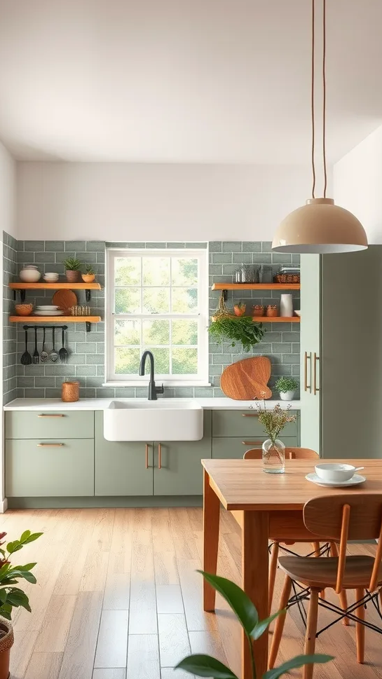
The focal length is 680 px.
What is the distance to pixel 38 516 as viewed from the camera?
17.3 feet

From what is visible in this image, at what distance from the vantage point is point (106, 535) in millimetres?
4760

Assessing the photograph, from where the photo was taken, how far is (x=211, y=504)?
3450 millimetres

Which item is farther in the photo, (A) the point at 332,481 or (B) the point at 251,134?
(B) the point at 251,134

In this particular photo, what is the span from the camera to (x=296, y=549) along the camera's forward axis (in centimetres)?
448

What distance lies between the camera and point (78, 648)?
302cm

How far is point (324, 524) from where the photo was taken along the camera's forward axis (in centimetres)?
248

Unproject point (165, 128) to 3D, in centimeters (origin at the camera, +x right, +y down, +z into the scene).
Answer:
(-19, -151, 488)

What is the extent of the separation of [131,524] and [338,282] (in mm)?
2310

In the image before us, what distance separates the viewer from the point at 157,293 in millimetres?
6143

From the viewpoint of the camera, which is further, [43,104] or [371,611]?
[43,104]

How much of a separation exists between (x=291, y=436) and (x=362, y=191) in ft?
6.59

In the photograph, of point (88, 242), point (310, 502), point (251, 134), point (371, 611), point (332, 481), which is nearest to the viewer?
point (310, 502)

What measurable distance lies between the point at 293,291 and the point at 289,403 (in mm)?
1061

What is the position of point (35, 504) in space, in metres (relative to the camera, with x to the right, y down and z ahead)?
(-1.25, 1.33, 5.49)

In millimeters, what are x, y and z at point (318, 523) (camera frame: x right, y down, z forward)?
(463, 669, 2473)

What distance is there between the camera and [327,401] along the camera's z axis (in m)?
4.64

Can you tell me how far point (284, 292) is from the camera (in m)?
6.09

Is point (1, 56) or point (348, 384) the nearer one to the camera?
point (1, 56)

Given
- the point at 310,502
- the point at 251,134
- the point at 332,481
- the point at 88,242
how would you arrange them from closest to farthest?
the point at 310,502, the point at 332,481, the point at 251,134, the point at 88,242

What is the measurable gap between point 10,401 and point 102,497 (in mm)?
1101

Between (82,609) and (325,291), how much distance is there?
2529mm

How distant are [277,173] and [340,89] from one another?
75.3 inches
